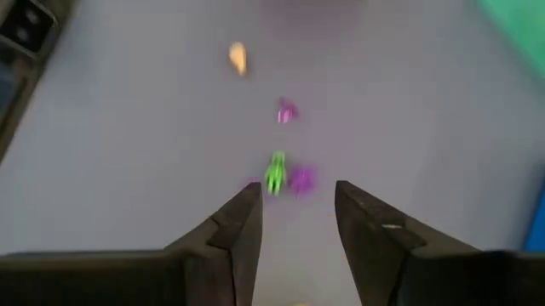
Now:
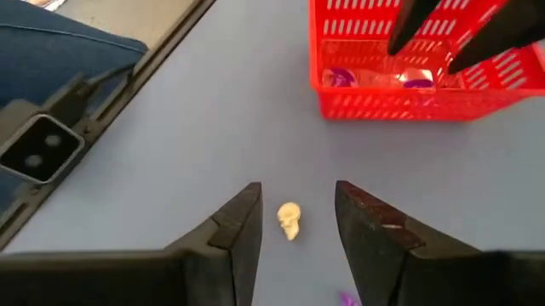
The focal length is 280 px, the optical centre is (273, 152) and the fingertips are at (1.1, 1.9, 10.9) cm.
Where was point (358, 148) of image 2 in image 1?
out of view
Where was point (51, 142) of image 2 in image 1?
[31, 18]
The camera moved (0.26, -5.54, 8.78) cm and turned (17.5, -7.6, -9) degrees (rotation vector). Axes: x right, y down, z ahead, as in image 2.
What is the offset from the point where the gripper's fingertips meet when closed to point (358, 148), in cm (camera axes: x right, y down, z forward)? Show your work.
In image 1: out of view, so can't triangulate
Depth by eye ≈ 22.2 cm
Right of the camera = (x - centre x) · depth / focal length = (358 - 273) · 22.2 / 280 = 6.7 cm
Down from the camera = (y - centre y) · depth / focal length = (148 - 152) · 22.2 / 280 = -0.3 cm
Offset = (right, down, depth) - fingertips = (6.7, -0.3, 22.2) - (1.1, 1.9, 10.9) = (5.6, -2.2, 11.3) cm
Between the fingers? no
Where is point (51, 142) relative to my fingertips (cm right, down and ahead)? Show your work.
In image 1: (31, 18)
Lens distortion: small
With the camera's turn undone = (31, 18) rotated by (-17.5, 7.6, 9) degrees = (122, 93)
Parallax in x = 122 - 51 = 71 px
Pixels from centre = 122 - 273 = -151 px
Depth = (focal length · move right - pixels from centre · move ahead) / parallax = (280 · 0.26 - (-151) · 8.78) / 71 = (72.8 - (-1325.78)) / 71 = 1398.58 / 71 = 19.7 cm
Right of the camera ≈ -15.9 cm
Down from the camera ≈ -0.8 cm
Offset = (right, down, depth) - fingertips = (-15.9, -0.8, 19.7) - (1.1, 1.9, 10.9) = (-17.0, -2.7, 8.8) cm
Between the fingers? no
